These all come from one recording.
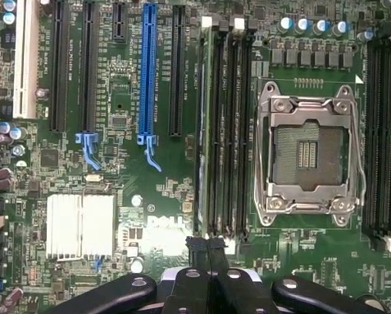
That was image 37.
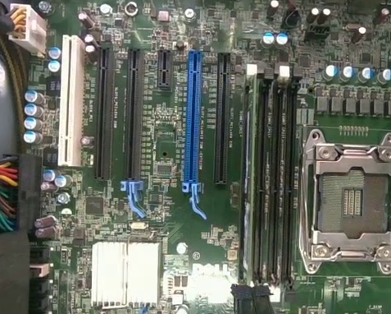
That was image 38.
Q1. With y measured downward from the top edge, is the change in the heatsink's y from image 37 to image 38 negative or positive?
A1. positive

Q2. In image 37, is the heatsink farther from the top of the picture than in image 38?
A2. no

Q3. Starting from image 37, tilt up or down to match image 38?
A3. up

